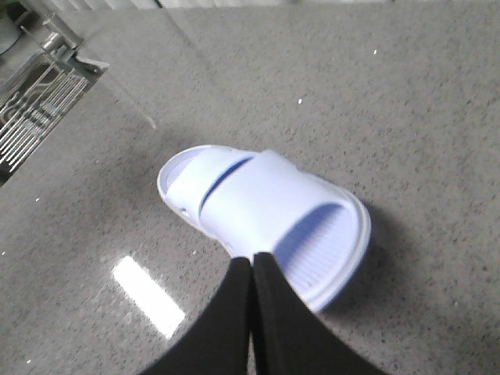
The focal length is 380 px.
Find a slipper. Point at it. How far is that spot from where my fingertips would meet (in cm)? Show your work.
Where the fingertips would meet: pixel (255, 283), depth ≈ 11.7 cm
Slipper: pixel (248, 199), depth ≈ 28.7 cm
Forward = object depth - fingertip depth = 28.7 - 11.7 = 17.0 cm
Right of the fingertips ≈ -0.4 cm
Down from the fingertips ≈ -1.7 cm
Distance = √(forward² + right² + down²) = √(17.0² + (-0.4)² + (-1.7)²) = 17.1 cm
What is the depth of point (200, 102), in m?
0.583
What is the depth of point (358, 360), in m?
0.063
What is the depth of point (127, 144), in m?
0.620
